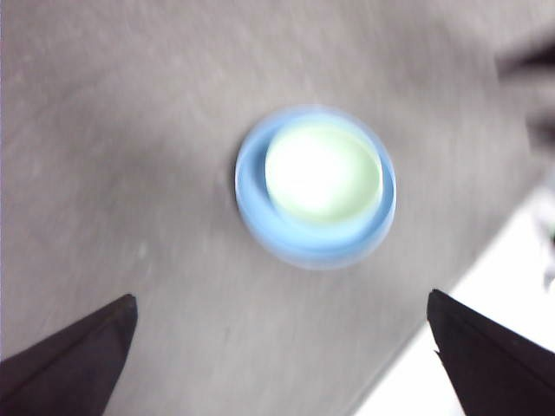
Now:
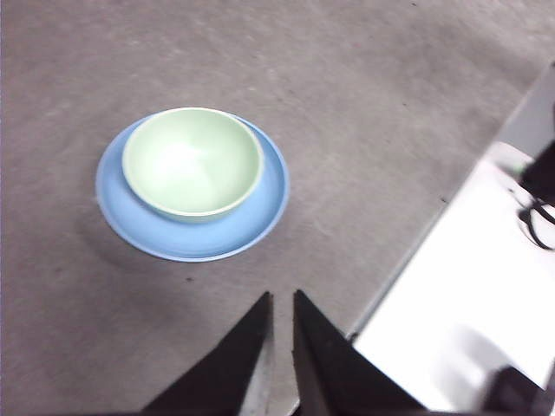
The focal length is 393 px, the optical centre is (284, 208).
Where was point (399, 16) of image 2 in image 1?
[461, 24]
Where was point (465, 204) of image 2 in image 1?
[492, 267]
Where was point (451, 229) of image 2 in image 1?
[473, 294]
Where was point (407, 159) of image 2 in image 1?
[442, 213]
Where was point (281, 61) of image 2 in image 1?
[326, 86]
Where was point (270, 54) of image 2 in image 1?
[316, 76]
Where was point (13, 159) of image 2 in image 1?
[62, 204]
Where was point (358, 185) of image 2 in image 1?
[390, 242]
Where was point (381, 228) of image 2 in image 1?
[407, 291]
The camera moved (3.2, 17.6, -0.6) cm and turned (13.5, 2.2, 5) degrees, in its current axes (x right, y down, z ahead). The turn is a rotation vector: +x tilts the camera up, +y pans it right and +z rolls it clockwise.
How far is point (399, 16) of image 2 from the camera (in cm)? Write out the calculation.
Same point in image 1: (461, 24)
Lens distortion: small
With the camera's turn undone = (461, 24) rotated by (-13.5, -2.2, -5) degrees = (419, 117)
Disparity in y = 117 - 16 = 101 px
Pixels from centre = 117 - 208 = -91 px
Depth = (focal length × move down - pixels from centre × move ahead) / disparity = (393 × 17.6 - (-91) × (-0.6)) / 101 = (6916.8 - 54.6) / 101 = 6862.2 / 101 = 67.9 cm
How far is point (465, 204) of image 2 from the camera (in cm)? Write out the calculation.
Same point in image 1: (492, 267)
Lens distortion: small
With the camera's turn undone = (492, 267) rotated by (-13.5, -2.2, -5) degrees = (493, 346)
Disparity in y = 346 - 204 = 142 px
Pixels from centre = 346 - 208 = 138 px
Depth = (focal length × move down - pixels from centre × move ahead) / disparity = (393 × 17.6 - 138 × (-0.6)) / 142 = (6916.8 - (-82.8)) / 142 = 6999.6 / 142 = 49.3 cm
